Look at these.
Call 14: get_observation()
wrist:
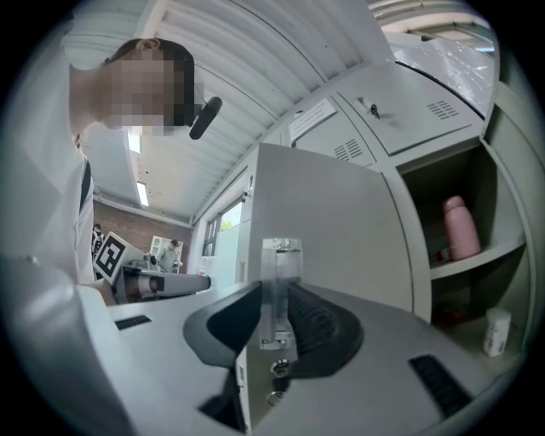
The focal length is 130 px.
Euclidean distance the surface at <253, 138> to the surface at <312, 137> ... 162 cm
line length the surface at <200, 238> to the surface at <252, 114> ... 355 cm
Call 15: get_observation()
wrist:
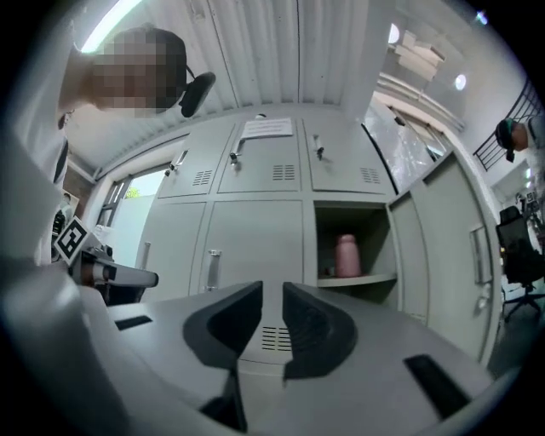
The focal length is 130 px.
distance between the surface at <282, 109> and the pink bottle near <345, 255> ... 158 cm
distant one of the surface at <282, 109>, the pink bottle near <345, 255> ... The surface at <282, 109>
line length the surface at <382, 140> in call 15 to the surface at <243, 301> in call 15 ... 78 cm
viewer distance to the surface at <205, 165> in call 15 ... 44 cm
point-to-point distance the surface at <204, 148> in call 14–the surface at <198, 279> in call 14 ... 224 cm
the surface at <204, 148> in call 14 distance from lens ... 174 cm
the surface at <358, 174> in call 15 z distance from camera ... 36 cm
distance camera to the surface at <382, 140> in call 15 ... 44 cm
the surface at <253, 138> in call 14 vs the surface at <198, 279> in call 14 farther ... The surface at <253, 138> in call 14
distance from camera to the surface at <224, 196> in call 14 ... 256 cm
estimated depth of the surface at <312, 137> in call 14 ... 40 cm
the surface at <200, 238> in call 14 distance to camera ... 359 cm
